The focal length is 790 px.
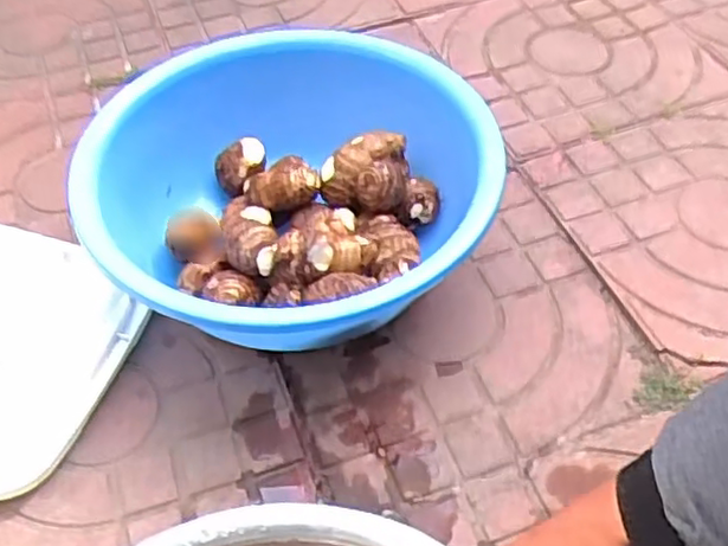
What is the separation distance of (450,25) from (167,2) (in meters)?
0.38

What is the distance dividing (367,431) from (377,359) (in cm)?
6.6

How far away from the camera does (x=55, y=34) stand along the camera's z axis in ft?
3.42

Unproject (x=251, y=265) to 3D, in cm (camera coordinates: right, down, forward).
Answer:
(-9.4, -0.6, 66.0)

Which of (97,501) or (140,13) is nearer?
(97,501)

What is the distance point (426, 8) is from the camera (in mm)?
1022

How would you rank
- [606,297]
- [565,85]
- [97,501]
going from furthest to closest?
[565,85], [606,297], [97,501]

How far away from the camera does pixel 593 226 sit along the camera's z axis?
755 millimetres

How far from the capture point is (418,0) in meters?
1.04

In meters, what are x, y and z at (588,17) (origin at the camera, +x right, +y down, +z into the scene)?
(0.286, -0.325, 1.009)

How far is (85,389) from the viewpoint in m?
0.75

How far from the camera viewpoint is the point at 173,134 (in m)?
0.77

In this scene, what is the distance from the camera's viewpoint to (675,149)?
2.709 ft

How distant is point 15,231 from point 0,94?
0.864 ft

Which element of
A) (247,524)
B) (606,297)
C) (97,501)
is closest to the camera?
(247,524)

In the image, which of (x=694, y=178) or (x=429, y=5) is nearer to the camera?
(x=694, y=178)

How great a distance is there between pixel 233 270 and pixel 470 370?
0.706 ft

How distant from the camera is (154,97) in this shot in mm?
739

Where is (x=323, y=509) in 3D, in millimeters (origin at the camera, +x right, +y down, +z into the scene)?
(-25, 145, 487)

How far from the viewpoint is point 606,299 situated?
708mm

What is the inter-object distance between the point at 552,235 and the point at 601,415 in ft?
0.63

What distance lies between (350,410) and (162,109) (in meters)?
0.34
